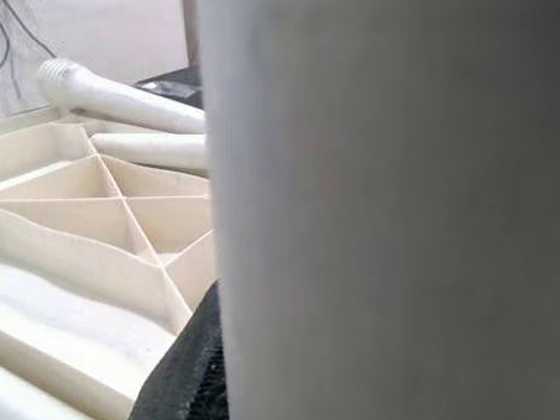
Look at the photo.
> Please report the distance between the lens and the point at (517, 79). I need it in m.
0.046
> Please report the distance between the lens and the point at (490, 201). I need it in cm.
5.0
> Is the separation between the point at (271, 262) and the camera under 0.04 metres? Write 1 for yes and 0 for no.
0
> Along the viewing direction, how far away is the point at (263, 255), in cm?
6.1
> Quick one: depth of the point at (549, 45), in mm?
45
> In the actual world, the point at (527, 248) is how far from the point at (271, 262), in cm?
2.9
